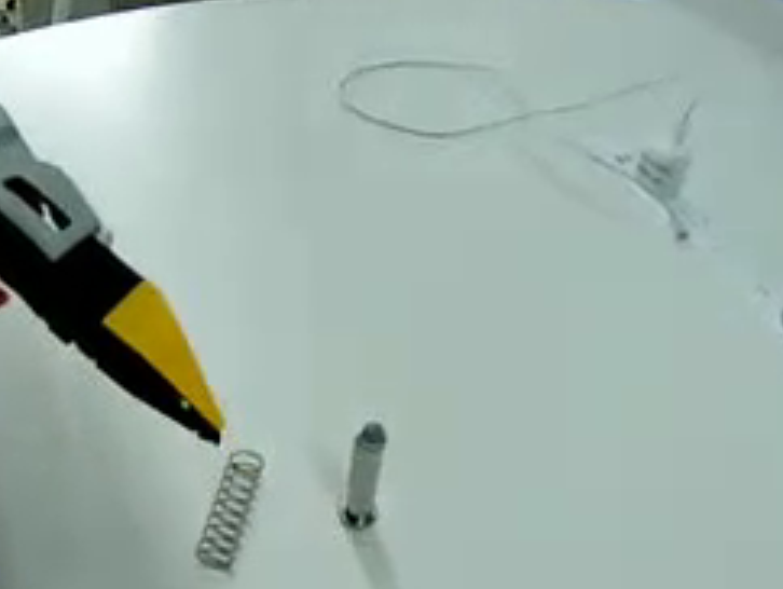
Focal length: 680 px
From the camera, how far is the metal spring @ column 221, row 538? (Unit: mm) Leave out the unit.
272
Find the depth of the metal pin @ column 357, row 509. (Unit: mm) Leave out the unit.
275
